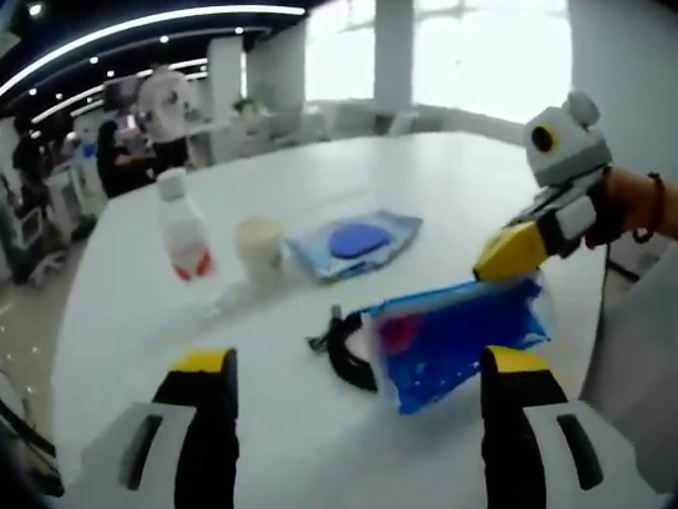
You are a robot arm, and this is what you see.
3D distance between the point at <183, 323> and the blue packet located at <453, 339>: 301 millimetres.
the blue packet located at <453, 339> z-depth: 133 millimetres.
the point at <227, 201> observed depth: 600 millimetres.
